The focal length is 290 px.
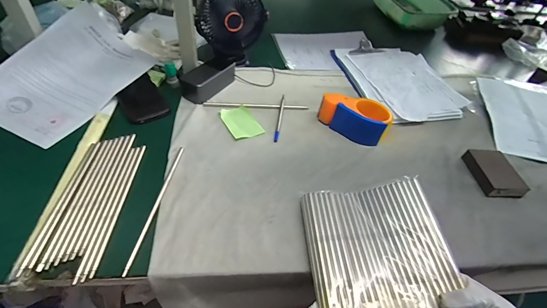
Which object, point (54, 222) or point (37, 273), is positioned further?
point (54, 222)

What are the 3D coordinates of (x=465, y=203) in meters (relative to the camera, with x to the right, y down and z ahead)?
(0.337, 0.086, 0.502)

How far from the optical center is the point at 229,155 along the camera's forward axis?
0.512 meters

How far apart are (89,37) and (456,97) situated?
2.863 ft

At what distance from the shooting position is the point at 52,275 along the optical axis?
0.353 metres

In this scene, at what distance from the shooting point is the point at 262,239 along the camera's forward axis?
40.8cm

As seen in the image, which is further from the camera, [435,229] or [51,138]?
[51,138]

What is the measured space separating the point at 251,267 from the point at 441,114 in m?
0.570

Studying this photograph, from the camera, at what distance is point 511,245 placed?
1.494 feet

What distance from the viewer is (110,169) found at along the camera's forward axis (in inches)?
18.25

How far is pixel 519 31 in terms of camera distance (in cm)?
106.5

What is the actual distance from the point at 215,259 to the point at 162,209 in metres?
0.113

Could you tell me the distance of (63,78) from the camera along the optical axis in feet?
1.979

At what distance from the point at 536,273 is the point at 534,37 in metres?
1.006

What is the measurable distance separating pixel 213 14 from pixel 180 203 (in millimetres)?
463

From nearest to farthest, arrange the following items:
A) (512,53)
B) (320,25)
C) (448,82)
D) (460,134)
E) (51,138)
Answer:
(51,138) < (460,134) < (448,82) < (512,53) < (320,25)

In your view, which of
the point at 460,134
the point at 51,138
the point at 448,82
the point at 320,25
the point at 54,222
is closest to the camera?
the point at 54,222

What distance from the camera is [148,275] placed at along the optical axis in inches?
14.16

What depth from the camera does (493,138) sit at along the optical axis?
2.030ft

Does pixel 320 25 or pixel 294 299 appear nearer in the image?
pixel 294 299

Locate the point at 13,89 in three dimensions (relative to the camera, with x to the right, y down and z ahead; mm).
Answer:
(-510, -127, 561)

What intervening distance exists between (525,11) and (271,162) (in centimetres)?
152.4

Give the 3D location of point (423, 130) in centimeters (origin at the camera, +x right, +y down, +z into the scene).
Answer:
(32.7, -5.2, 62.2)
